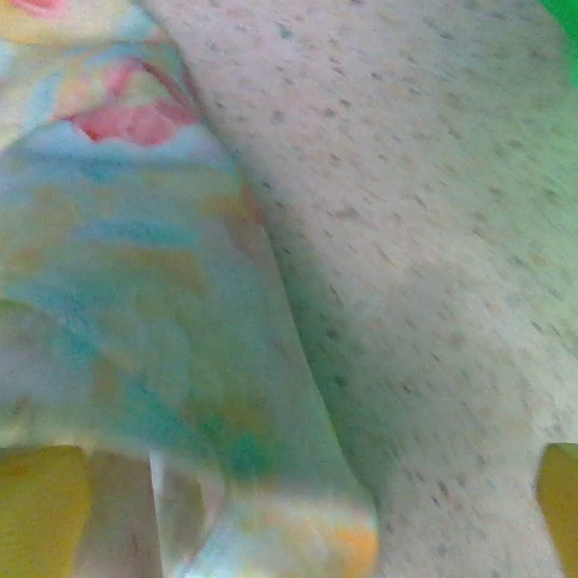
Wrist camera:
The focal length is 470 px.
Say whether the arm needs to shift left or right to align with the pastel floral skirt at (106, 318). Left
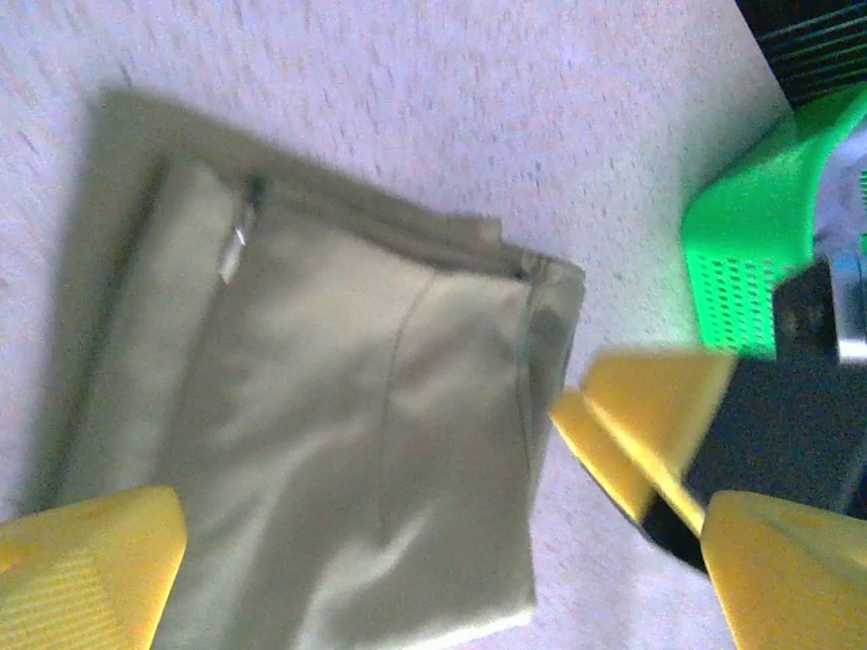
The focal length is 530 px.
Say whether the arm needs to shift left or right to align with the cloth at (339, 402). Left
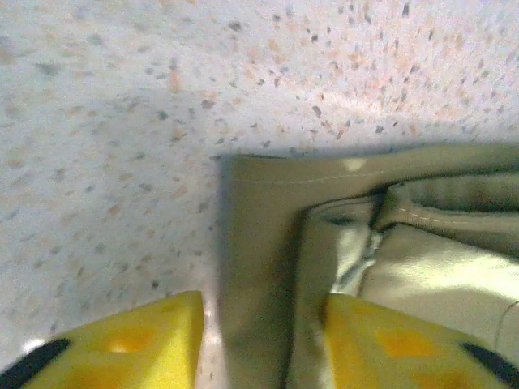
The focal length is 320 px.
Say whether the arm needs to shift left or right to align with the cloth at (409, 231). Right
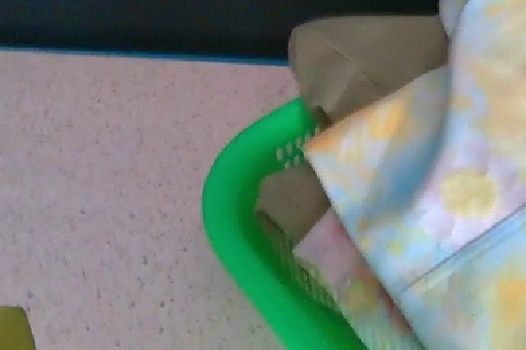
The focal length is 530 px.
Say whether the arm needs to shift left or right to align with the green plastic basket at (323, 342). Right
